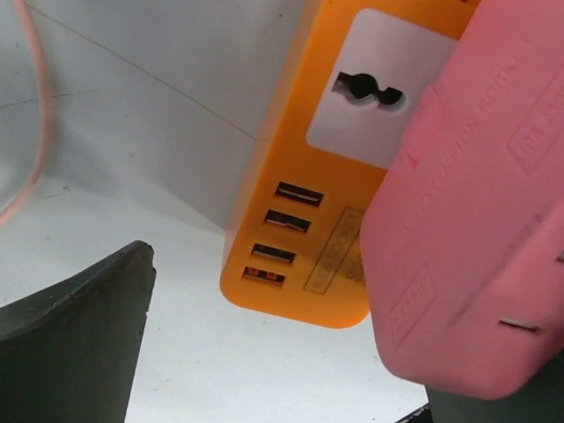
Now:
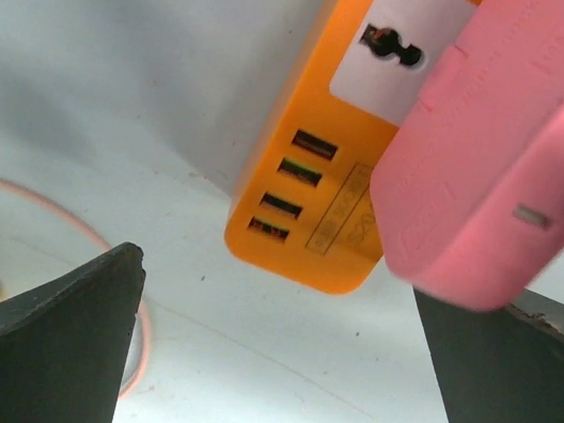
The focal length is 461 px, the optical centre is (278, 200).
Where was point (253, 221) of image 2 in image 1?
moved
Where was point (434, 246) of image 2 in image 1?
moved
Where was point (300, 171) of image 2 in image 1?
moved
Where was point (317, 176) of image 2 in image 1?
moved
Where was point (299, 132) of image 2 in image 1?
moved
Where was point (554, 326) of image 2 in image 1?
on the gripper
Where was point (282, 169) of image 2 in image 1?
moved
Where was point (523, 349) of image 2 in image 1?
on the gripper
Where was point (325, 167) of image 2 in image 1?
moved
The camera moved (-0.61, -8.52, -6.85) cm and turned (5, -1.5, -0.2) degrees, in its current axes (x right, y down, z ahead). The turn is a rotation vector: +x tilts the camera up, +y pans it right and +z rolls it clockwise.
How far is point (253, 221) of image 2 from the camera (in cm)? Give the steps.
In image 1: it moved, so can't triangulate
Depth ~ 14.3 cm
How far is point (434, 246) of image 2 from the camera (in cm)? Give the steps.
In image 1: it moved, so can't triangulate
Depth ~ 8.1 cm
